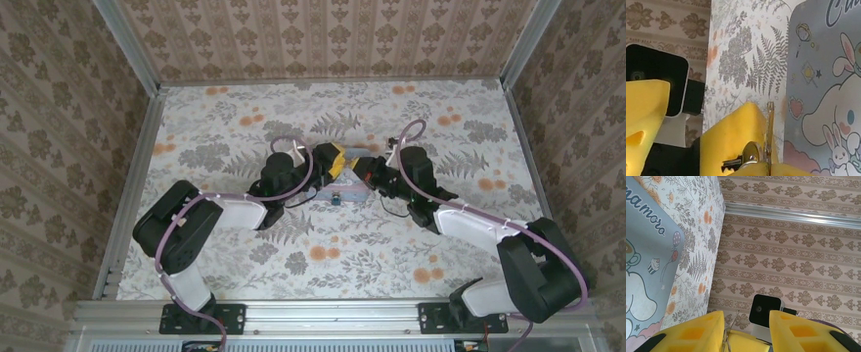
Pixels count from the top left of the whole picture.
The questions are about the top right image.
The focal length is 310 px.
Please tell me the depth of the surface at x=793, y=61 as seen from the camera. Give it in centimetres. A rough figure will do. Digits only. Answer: 23
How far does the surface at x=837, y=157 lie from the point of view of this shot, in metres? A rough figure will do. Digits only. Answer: 0.18
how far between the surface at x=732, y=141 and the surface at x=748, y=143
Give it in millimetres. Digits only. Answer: 14
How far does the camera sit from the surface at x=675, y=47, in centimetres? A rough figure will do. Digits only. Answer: 77
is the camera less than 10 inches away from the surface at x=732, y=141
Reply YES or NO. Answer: YES
